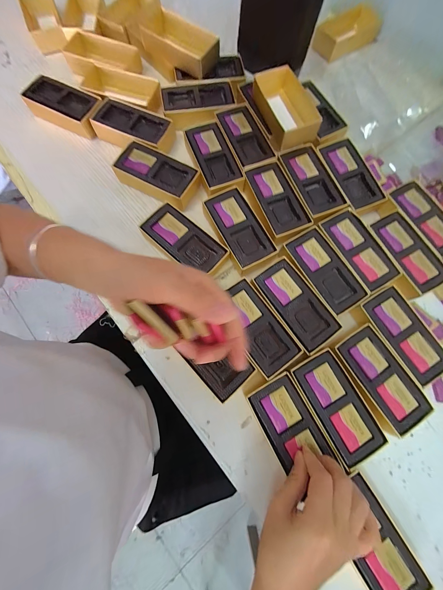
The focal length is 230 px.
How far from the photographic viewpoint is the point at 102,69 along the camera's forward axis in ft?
1.27

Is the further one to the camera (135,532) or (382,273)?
(135,532)

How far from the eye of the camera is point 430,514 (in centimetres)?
26.1

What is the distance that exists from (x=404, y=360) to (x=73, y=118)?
1.863 ft

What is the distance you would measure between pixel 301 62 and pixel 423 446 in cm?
60.1

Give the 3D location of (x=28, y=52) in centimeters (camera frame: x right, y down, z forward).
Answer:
(-36.0, -45.2, 43.3)

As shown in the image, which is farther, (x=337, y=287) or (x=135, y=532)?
(x=135, y=532)

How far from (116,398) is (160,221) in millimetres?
240

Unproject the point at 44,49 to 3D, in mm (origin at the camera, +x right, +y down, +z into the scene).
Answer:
(-323, -450, 426)

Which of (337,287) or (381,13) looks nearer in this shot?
(337,287)

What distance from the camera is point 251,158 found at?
0.34 m

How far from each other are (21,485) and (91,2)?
2.513ft

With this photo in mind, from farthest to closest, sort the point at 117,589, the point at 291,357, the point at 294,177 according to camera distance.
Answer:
the point at 117,589
the point at 294,177
the point at 291,357

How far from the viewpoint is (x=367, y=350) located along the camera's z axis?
0.27 metres

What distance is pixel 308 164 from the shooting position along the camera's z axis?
0.34 metres

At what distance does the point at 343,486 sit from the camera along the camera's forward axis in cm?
20.4

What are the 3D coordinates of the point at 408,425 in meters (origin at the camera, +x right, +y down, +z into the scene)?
(0.206, 0.144, 0.256)

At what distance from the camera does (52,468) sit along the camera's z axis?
0.18m

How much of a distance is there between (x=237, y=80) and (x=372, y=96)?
23.7cm

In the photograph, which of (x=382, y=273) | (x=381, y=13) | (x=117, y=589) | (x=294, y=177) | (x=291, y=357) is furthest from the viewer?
(x=117, y=589)

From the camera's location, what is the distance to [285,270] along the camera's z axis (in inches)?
11.80

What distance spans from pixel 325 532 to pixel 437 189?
0.48m

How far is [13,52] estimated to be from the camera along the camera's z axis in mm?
441
